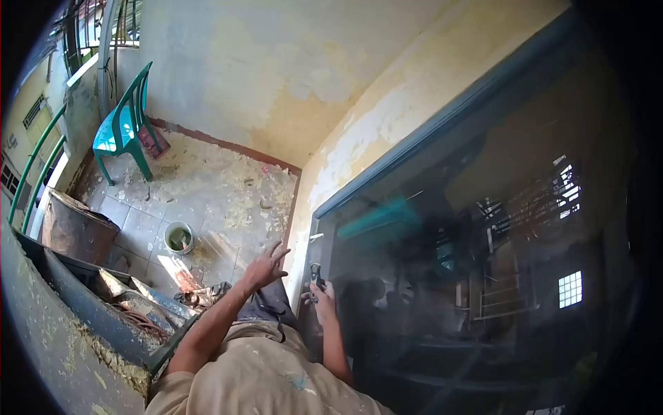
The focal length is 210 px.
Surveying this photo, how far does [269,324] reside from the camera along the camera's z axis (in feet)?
1.713

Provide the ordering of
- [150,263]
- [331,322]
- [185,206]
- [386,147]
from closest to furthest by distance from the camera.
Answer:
1. [331,322]
2. [386,147]
3. [150,263]
4. [185,206]

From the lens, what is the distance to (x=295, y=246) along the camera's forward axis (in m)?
1.240

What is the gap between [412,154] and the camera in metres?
0.605

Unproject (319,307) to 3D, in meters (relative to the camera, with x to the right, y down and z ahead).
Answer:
(-0.001, 0.246, 0.494)

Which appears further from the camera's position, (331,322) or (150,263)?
(150,263)

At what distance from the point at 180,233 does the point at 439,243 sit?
2143 millimetres

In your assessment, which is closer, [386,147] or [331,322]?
[331,322]

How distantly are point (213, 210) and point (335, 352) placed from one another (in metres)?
1.276

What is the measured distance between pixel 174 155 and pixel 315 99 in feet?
3.671

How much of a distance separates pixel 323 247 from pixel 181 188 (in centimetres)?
109.4

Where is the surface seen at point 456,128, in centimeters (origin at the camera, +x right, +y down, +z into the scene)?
(37.3, -22.0, 46.0)

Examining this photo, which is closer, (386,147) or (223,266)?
(386,147)

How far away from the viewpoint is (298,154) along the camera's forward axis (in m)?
1.572

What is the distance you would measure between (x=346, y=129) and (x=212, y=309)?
105.2cm

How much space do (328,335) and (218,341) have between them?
255mm

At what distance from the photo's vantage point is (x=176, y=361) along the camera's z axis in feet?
0.713

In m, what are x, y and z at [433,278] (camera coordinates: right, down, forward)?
(1.133, 0.687, 1.821)

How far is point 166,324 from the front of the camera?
1.621 ft

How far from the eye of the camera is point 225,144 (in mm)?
1540

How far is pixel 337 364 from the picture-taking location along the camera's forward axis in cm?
38.8

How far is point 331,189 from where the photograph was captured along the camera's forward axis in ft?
3.382

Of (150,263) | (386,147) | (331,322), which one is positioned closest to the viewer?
(331,322)
